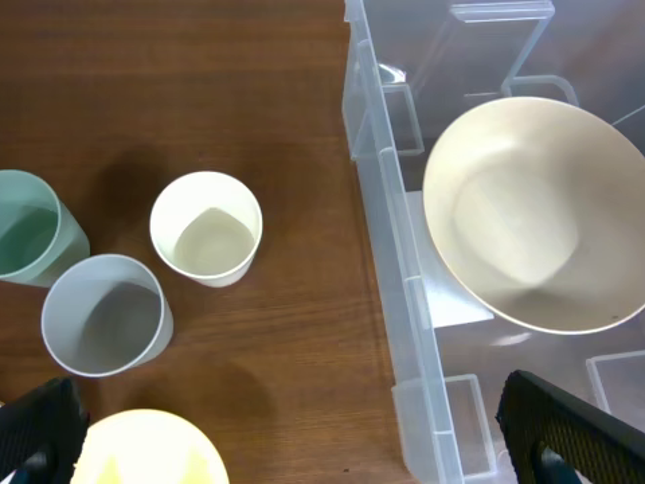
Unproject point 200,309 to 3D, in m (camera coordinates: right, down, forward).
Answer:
(-0.102, 0.057, 0.359)

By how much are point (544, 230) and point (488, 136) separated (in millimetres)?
97

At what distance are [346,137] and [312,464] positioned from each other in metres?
0.289

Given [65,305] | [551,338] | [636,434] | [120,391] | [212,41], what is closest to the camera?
[636,434]

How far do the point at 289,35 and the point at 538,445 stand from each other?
0.457 m

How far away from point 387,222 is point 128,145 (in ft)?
0.872

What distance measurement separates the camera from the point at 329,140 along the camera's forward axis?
423 mm

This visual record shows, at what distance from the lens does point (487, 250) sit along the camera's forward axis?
389 millimetres

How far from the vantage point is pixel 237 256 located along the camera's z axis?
36.8 centimetres

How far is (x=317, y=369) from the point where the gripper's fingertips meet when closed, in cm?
27.1

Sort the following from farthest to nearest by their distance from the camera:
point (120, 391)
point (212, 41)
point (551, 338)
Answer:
1. point (212, 41)
2. point (551, 338)
3. point (120, 391)

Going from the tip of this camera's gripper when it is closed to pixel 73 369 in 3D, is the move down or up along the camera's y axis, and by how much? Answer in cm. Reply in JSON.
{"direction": "down", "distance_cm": 4.3}

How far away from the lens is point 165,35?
438 millimetres

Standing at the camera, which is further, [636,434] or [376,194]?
[376,194]

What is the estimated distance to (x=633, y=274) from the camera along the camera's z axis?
33.2cm

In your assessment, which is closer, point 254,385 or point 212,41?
point 254,385

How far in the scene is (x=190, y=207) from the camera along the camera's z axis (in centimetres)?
33.4

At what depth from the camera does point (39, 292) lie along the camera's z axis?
347 millimetres

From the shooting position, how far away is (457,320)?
0.379 meters

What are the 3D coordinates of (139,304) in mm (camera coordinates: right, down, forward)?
(-149, 51, 344)

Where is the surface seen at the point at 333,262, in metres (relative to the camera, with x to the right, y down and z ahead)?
(0.009, 0.018, 0.386)

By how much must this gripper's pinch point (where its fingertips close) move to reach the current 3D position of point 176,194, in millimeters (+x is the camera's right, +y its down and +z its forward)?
(-98, -68, 211)

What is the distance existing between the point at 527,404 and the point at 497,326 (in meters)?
0.320

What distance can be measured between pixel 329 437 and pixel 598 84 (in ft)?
1.357

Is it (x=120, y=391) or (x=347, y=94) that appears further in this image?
(x=347, y=94)

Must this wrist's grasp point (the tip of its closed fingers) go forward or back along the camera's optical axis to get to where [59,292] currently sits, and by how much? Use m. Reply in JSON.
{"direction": "forward", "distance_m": 0.178}

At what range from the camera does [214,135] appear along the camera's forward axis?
0.410 meters
